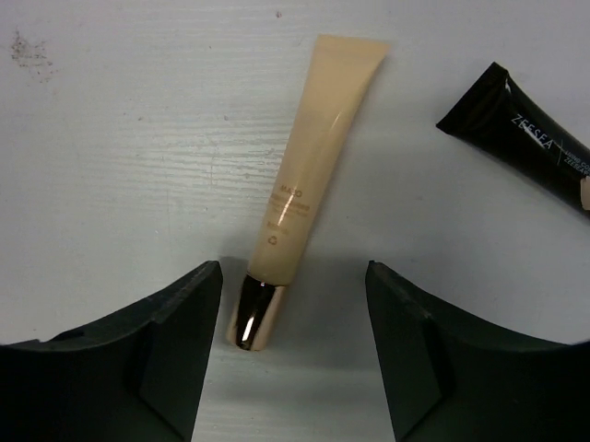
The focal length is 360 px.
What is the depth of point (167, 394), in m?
0.089
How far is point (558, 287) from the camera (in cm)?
14.5
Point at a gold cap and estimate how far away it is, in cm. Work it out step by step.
Position in the image: (254, 312)
Endpoints: (243, 349), (265, 282)
Size in pixels = sqrt((265 - 243)^2 + (349 - 282)^2) = 71 px
Physical size ≈ 2.8 cm
Distance = focal length * physical size / size in pixels = 360 * 2.8 / 71 = 14.2 cm
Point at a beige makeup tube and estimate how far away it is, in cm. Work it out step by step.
Position in the image: (345, 63)
Endpoints: (229, 341), (355, 38)
Size in pixels = sqrt((355 - 229)^2 + (341 - 38)^2) = 328 px
Physical size ≈ 12.8 cm
Distance = focal length * physical size / size in pixels = 360 * 12.8 / 328 = 14.0 cm
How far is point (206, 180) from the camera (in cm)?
15.1
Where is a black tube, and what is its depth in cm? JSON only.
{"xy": [494, 117], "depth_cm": 12.8}
